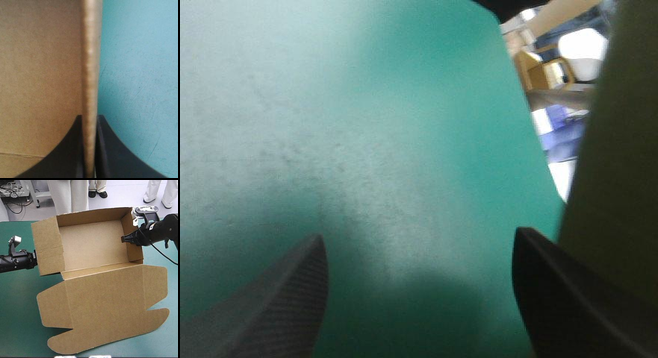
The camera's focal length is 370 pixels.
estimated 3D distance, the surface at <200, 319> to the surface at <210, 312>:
0.1 in
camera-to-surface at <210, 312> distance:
2.9 in
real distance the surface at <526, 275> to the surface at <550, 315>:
0.6 in
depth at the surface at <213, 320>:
2.8 in
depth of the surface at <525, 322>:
4.3 in
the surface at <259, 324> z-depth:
2.9 in
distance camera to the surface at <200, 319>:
2.9 in
